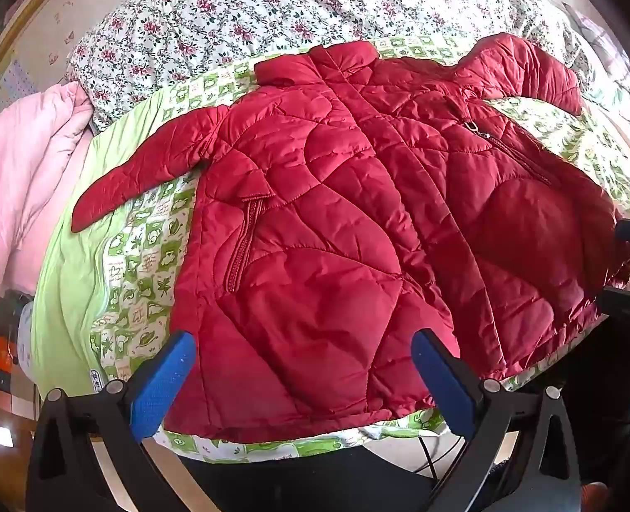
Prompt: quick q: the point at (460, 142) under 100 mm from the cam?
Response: No.

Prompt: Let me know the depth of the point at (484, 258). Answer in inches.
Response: Close to 7.8 in.

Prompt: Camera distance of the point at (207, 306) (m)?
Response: Somewhere near 0.193 m.

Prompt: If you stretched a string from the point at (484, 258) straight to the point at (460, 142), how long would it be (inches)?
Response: Close to 6.3 in.

